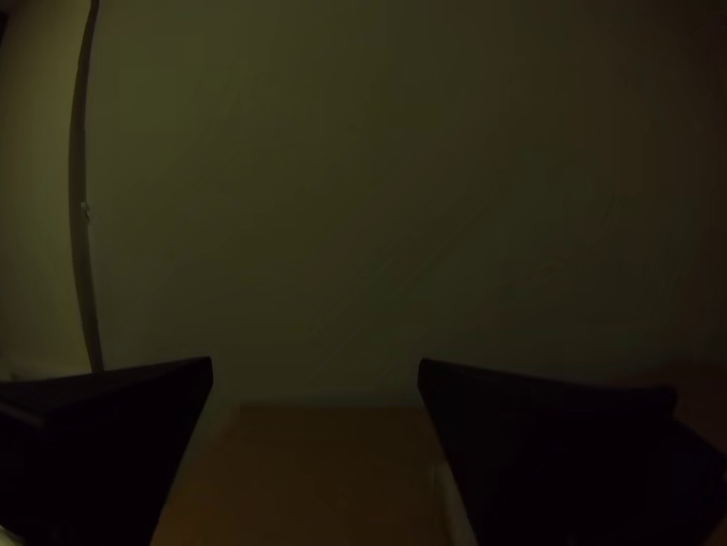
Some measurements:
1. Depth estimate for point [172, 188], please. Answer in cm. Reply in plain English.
Close to 55.7 cm.
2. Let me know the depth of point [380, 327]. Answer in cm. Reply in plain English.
That's 60.9 cm.
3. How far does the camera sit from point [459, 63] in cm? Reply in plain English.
Depth: 53.2 cm.
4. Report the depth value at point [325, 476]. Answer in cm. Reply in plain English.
The camera is 40.8 cm from point [325, 476].
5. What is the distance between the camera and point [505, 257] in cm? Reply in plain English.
Roughly 59.3 cm.
